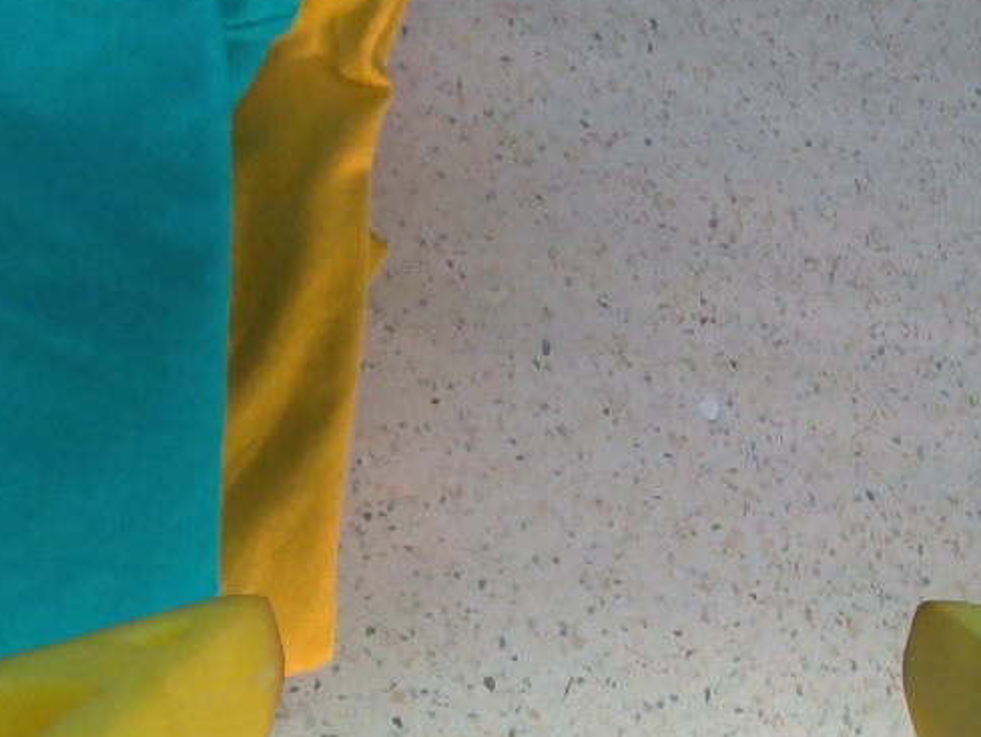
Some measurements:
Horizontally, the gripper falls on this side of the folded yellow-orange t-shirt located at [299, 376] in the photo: right
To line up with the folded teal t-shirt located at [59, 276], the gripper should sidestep left.
